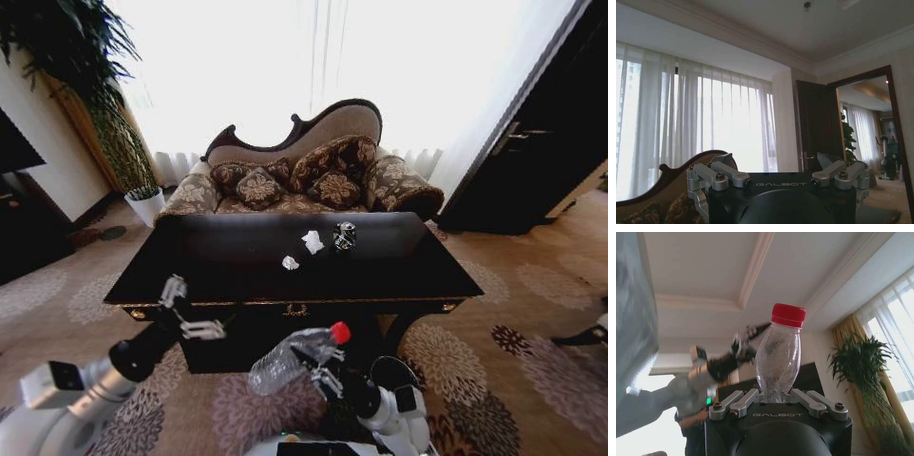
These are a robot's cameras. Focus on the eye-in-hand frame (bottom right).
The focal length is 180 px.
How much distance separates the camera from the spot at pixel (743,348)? 40 cm
